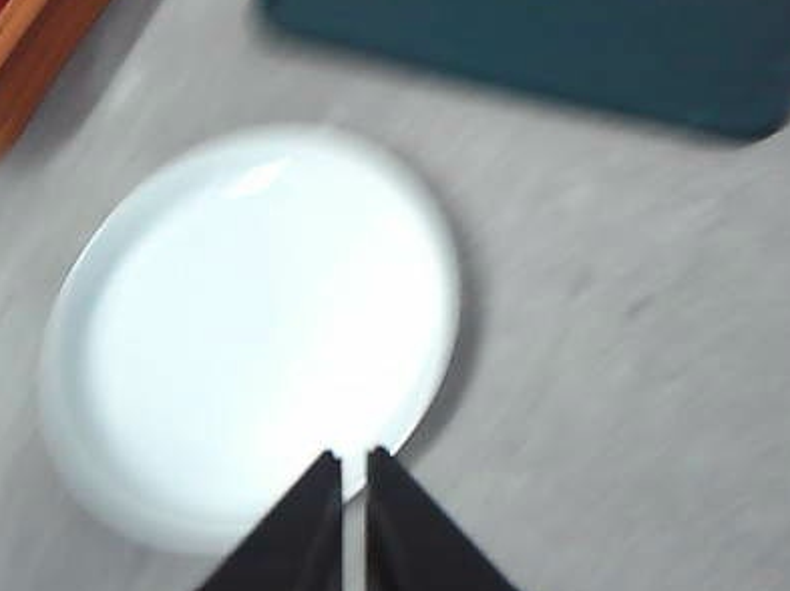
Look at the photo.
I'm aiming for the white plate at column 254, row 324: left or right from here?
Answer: From what I can see, left.
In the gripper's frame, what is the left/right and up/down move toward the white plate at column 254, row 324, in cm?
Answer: Move 4.2 centimeters left and 9.9 centimeters down.
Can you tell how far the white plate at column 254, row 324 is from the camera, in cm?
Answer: About 39.9 centimeters from the camera.
